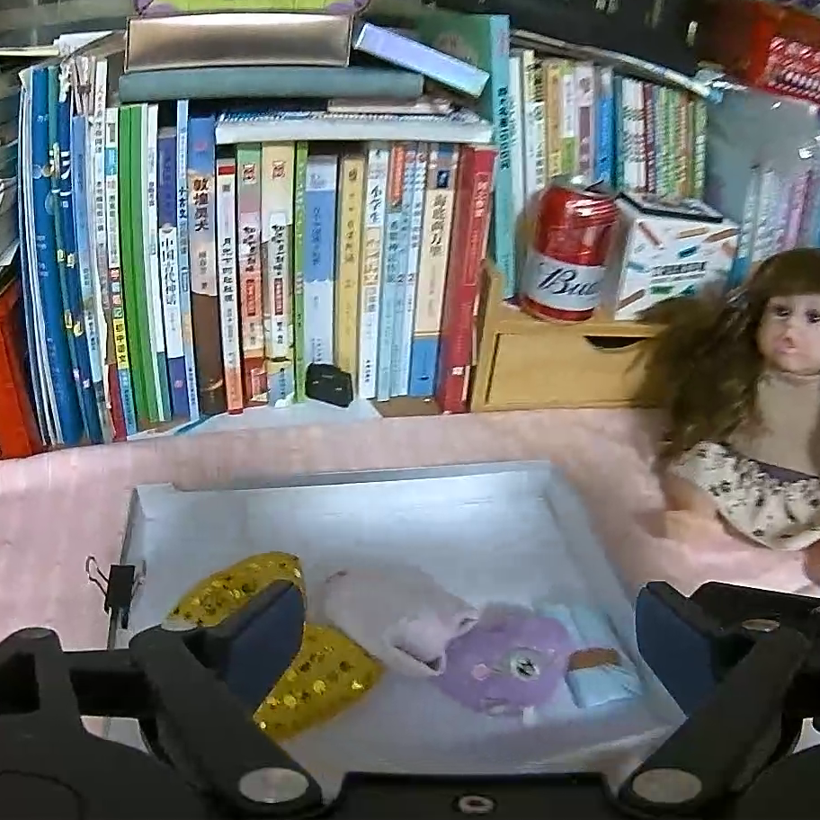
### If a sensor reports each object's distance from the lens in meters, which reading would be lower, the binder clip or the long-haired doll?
the binder clip

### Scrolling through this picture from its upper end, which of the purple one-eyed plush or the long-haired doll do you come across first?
the long-haired doll

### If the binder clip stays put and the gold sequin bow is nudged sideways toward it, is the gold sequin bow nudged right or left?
left

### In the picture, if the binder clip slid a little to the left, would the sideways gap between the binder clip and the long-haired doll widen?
yes

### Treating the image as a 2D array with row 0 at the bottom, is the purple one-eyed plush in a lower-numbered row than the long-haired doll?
yes

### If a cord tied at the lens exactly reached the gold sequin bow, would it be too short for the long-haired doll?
yes

